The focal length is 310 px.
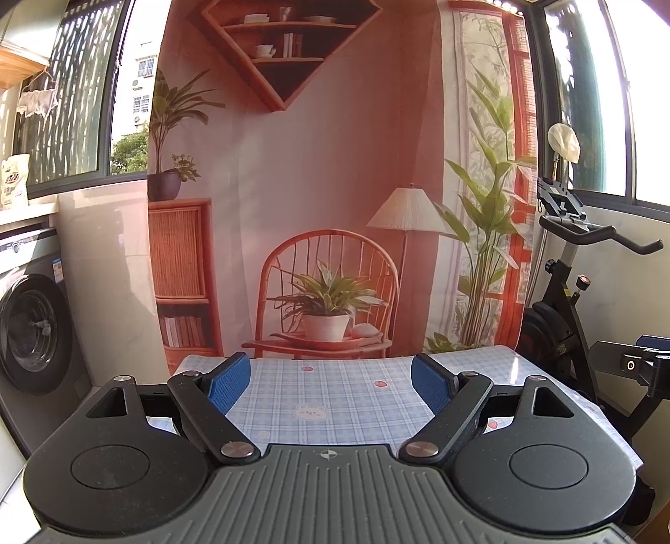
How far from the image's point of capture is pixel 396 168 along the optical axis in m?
0.83

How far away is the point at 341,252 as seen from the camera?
88.6cm

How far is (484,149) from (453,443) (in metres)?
1.01

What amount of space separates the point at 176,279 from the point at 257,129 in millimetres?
489

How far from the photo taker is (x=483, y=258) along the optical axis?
3.079ft

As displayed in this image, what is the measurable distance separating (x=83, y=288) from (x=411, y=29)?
5.465 ft

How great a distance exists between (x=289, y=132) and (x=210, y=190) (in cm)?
26.7

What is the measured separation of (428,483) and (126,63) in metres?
1.76

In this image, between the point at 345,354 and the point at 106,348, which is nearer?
the point at 345,354

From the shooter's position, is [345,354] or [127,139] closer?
[345,354]

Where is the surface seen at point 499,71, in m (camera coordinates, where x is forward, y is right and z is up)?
(0.762, 0.576, 0.715)

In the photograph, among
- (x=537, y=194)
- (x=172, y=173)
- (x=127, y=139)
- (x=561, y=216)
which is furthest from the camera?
(x=127, y=139)

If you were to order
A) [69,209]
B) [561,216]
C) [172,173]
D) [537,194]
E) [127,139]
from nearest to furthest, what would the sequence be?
[172,173]
[561,216]
[537,194]
[69,209]
[127,139]

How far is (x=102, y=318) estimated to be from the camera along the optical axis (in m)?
1.18

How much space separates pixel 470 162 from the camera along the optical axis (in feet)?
2.77

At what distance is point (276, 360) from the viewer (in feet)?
2.61

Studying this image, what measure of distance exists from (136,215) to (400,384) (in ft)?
3.75

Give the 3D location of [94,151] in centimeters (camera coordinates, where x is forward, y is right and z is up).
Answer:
(109.4, -113.2, 63.3)

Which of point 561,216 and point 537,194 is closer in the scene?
point 561,216

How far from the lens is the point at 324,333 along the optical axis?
950 mm

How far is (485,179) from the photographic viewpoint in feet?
2.84

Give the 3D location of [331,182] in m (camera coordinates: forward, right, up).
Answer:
(0.827, 0.005, 0.274)

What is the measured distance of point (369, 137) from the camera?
31.41 inches
